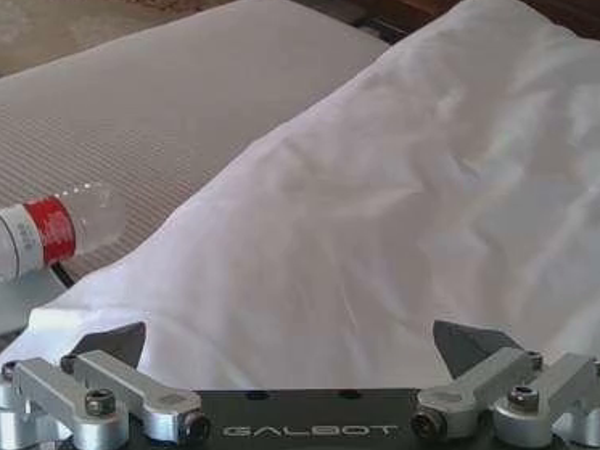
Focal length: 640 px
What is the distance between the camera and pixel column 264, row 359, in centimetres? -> Its depth is about 32.4 cm.
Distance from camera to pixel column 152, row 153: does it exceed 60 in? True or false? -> false
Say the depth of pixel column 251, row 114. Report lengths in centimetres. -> Looks like 102.4 cm.
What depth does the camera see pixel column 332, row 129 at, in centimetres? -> I'd say 57.9 cm.
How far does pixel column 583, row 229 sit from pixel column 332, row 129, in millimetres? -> About 269 mm, straight-line.
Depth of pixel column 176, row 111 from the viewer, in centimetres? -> Depth: 94.8 cm.
